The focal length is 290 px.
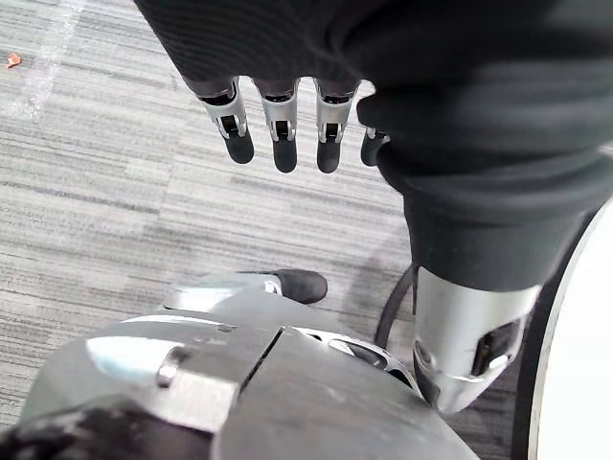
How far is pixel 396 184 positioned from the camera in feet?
0.232

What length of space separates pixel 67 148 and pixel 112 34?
0.289 meters

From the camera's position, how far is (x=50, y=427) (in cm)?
8.0

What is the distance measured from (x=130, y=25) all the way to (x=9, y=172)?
41.9 centimetres

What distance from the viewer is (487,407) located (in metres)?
0.572

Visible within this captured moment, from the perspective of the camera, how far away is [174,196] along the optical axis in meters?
0.594

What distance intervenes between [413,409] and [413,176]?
0.091 m

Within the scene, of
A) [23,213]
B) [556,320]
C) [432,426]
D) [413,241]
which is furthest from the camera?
[23,213]

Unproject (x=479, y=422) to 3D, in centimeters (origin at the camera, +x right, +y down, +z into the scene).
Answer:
(32.1, 35.7, 56.5)

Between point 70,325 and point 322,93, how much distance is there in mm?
642

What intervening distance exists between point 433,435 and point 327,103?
14.9 centimetres

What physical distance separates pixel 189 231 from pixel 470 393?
57.9 cm

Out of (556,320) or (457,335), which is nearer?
(457,335)

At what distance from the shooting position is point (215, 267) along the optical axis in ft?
1.870

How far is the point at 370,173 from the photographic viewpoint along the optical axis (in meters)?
0.640

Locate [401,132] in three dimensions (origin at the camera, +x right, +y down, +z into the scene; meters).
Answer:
(0.018, -0.022, 0.061)

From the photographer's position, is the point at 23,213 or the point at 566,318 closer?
the point at 566,318

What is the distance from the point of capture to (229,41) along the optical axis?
3.13 inches

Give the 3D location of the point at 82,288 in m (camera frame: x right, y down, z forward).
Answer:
(-0.438, 0.094, 0.549)

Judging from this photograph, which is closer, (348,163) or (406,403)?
(406,403)

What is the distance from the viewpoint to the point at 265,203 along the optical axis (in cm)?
60.6

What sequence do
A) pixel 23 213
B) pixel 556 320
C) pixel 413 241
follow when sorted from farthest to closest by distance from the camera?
pixel 23 213 > pixel 556 320 > pixel 413 241

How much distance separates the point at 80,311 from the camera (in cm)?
54.0
